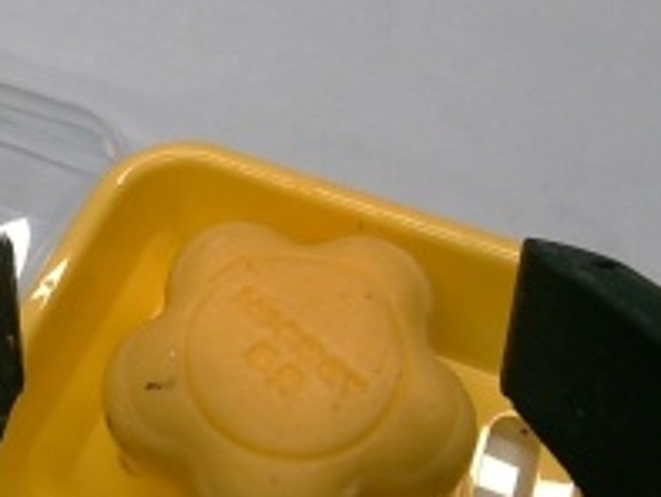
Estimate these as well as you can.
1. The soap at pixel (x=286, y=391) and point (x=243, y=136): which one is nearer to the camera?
soap at pixel (x=286, y=391)
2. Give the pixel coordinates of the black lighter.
no black lighter in view
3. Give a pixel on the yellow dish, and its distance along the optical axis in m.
(x=162, y=216), 0.163 metres
